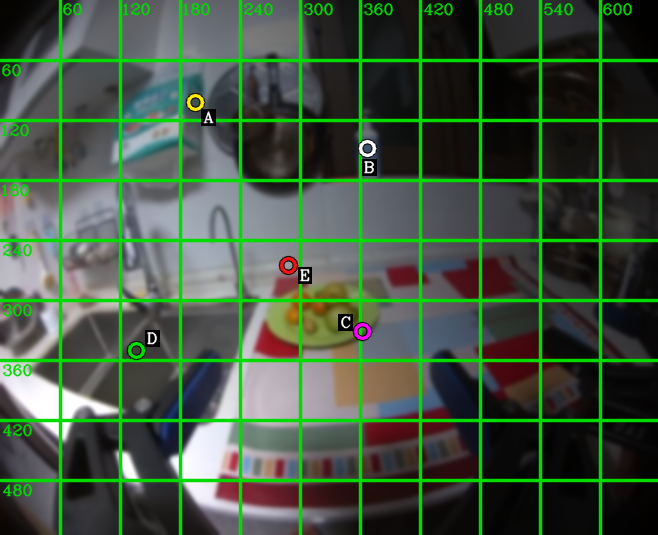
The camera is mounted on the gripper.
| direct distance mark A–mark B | 0.457 m |
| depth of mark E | 0.681 m |
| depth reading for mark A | 0.452 m |
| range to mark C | 0.433 m |
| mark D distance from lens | 0.469 m |
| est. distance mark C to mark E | 0.324 m |
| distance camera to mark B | 0.571 m |
